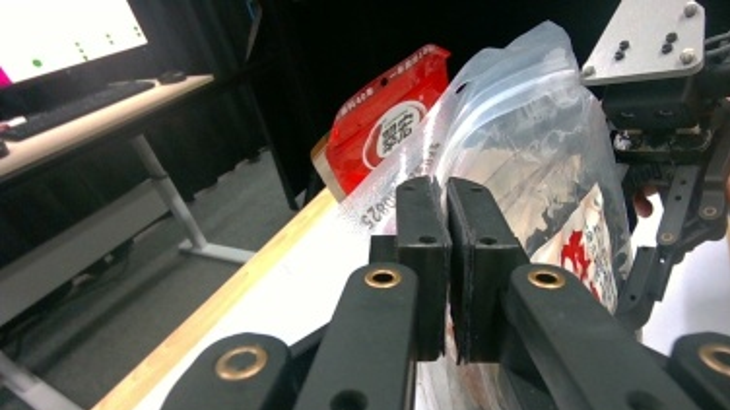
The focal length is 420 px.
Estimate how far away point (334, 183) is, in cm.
43.2
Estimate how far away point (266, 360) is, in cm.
6.0
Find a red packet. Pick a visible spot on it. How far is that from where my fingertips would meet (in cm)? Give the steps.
Where the fingertips would meet: pixel (430, 215), depth ≈ 10.8 cm
Red packet: pixel (379, 117), depth ≈ 40.4 cm
Forward = object depth - fingertip depth = 40.4 - 10.8 = 29.6 cm
Right of the fingertips ≈ -3.5 cm
Down from the fingertips ≈ -10.7 cm
Total distance = √(forward² + right² + down²) = √(29.6² + (-3.5)² + (-10.7)²) = 31.7 cm
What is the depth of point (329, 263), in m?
0.541
